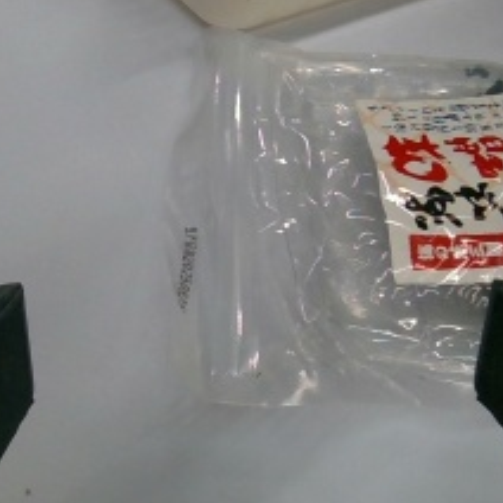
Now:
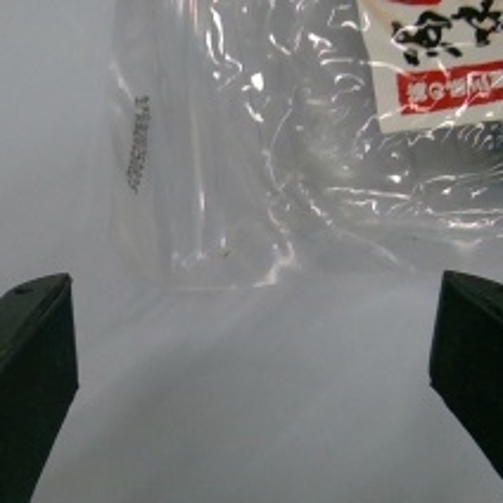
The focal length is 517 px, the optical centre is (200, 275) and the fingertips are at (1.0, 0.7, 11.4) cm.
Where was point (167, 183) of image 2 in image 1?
[209, 304]
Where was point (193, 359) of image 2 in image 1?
[223, 468]
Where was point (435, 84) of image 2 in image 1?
[440, 247]
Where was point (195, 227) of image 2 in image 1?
[232, 347]
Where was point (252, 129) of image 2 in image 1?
[287, 267]
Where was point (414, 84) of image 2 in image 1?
[423, 245]
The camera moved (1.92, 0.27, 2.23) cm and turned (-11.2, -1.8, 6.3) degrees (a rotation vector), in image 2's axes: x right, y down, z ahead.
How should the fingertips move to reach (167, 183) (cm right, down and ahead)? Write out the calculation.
Match in image 1: (209, 304)
Lens distortion: small
Corrected for the turn = (209, 304) rotated by (11.2, 1.8, -6.3) degrees = (223, 201)
Shift in x = 223 − 167 = 56 px
Pixels from centre = 223 − 200 = 23 px
Depth = (focal length × move right − pixels from centre × move ahead) / shift = (517 × 1.92 − 23 × 2.23) / 56 = (992.64 − 51.29) / 56 = 941.35 / 56 = 16.8 cm
Right of the camera = (x − centre x) × depth / focal length = (167 − 200) × 16.8 / 517 = -1.1 cm
Down from the camera = (y − centre y) × depth / focal length = (183 − 275) × 16.8 / 517 = -3.0 cm
Offset = (right, down, depth) − fingertips = (-1.1, -3.0, 16.8) − (1.0, 0.7, 11.4) = (-2.1, -3.7, 5.4) cm
If I closed now, would that point be between the fingertips? no
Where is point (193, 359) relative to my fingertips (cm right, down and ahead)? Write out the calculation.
Match in image 1: (223, 468)
Lens distortion: small
Corrected for the turn = (223, 468) rotated by (11.2, 1.8, -6.3) degrees = (252, 356)
Shift in x = 252 − 193 = 59 px
Pixels from centre = 252 − 200 = 52 px
Depth = (focal length × move right − pixels from centre × move ahead) / shift = (517 × 1.92 − 52 × 2.23) / 59 = (992.64 − 115.96) / 59 = 876.68 / 59 = 14.9 cm
Right of the camera = (x − centre x) × depth / focal length = (193 − 200) × 14.9 / 517 = -0.2 cm
Down from the camera = (y − centre y) × depth / focal length = (359 − 275) × 14.9 / 517 = 2.4 cm
Offset = (right, down, depth) − fingertips = (-0.2, 2.4, 14.9) − (1.0, 0.7, 11.4) = (-1.2, 1.7, 3.5) cm
If I closed now, would that point be between the fingertips? no
